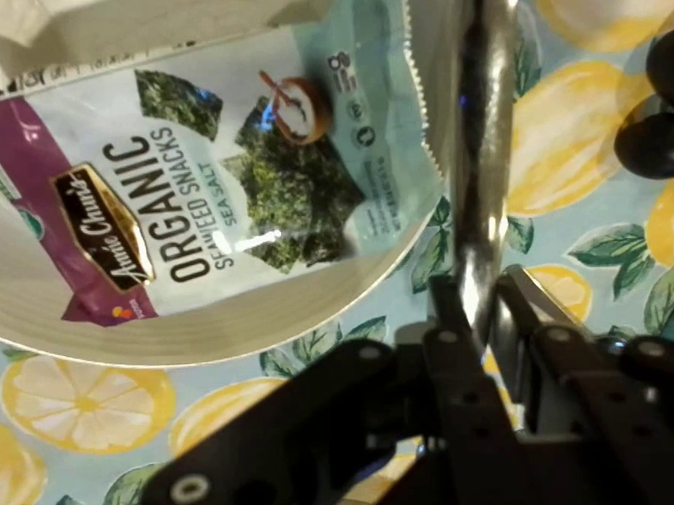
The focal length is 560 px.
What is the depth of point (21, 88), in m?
0.154
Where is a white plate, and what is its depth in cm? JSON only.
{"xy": [80, 14], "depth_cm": 18.0}
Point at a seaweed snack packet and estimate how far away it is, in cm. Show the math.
Pixel: (215, 166)
Opposite edges: (21, 213), (421, 97)
Span in the image = sqrt((421 - 21)**2 + (213 - 97)**2) = 416 px
Actual span ~ 12.6 cm
Depth = focal length * actual span / span in the image = 560 * 12.6 / 416 = 17.0 cm
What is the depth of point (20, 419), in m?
0.270
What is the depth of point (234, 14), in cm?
19.1
